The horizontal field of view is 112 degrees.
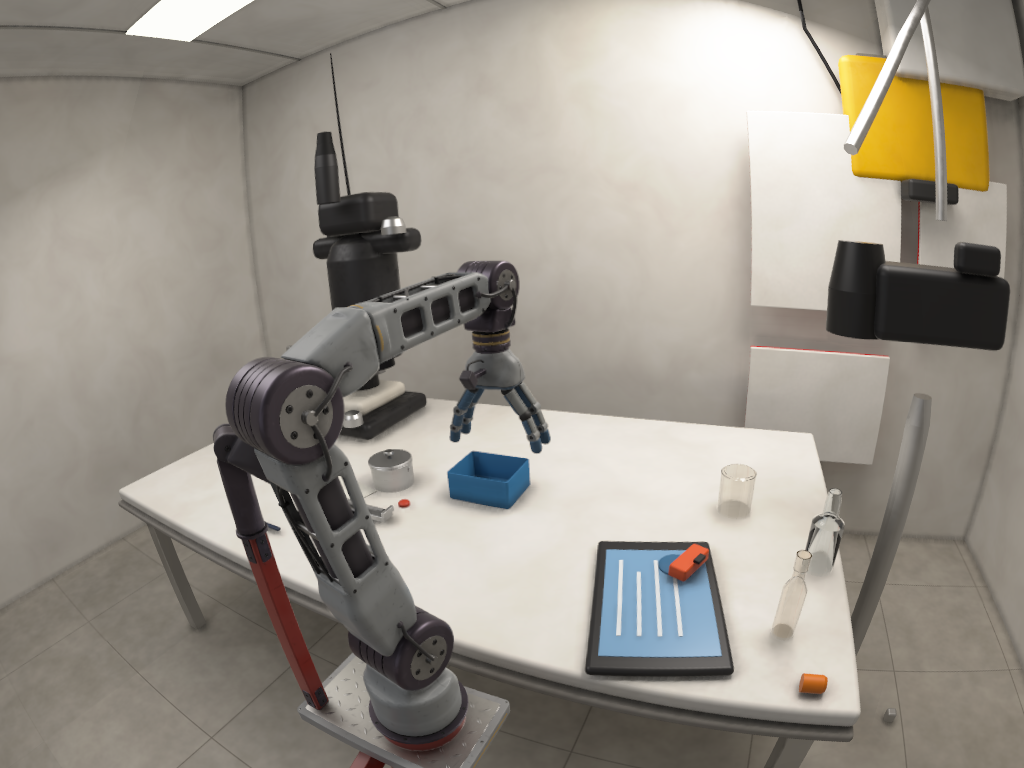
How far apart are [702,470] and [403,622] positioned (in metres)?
1.373

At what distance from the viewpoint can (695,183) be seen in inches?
90.52

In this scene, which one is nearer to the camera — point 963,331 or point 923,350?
point 963,331

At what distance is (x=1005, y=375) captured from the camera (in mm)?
1838

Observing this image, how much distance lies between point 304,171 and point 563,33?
1969 millimetres

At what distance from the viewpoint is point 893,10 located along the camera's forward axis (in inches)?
56.59

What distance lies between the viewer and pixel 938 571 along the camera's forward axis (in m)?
1.962

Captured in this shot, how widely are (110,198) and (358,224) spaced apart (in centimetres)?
202.6

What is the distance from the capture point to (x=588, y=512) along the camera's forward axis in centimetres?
157.1

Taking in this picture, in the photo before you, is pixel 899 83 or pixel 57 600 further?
pixel 57 600

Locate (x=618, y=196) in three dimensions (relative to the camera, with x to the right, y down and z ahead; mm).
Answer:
(532, -937, 2476)

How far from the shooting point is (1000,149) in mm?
1552

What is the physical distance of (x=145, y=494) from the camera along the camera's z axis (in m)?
1.742

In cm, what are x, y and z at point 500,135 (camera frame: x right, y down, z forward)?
(-6.2, -134.2, 262.1)

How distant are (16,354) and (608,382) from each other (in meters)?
3.427

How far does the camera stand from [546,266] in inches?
108.22

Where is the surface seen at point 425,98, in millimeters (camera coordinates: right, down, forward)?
(-503, -1661, 2721)

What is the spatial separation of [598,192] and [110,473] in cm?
340.5

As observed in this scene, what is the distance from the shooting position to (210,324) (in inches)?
132.98

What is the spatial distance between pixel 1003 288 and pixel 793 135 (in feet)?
4.258

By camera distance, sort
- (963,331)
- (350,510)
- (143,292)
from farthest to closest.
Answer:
(143,292) > (963,331) > (350,510)

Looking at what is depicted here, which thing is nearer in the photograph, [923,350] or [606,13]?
[923,350]

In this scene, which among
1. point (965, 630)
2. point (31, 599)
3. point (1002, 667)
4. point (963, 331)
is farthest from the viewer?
point (31, 599)
